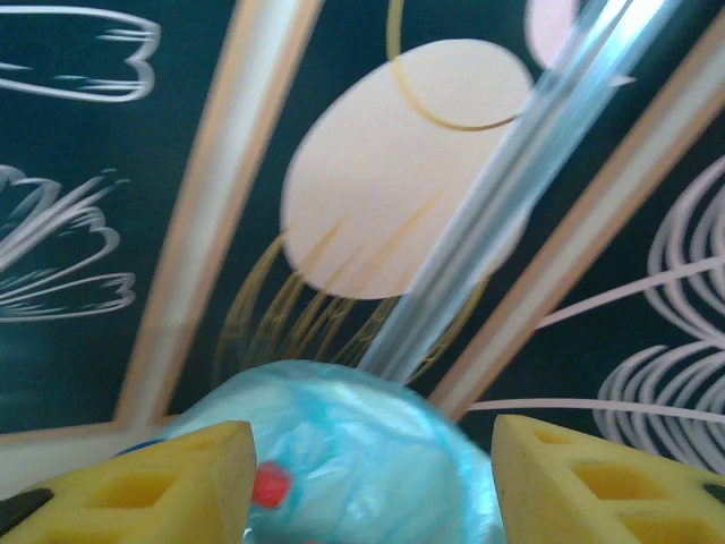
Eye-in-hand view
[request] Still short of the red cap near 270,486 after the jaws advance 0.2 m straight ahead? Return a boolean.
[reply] false
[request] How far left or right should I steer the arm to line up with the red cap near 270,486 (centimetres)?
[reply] left by 6.4 cm
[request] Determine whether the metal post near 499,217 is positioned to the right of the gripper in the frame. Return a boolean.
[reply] true
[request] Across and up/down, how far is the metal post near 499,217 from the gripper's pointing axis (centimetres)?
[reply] right by 12.6 cm, down by 6.5 cm
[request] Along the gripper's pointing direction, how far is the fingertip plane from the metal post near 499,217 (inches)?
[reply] 13.2 in
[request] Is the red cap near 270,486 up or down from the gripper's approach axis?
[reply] down
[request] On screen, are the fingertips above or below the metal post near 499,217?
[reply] below
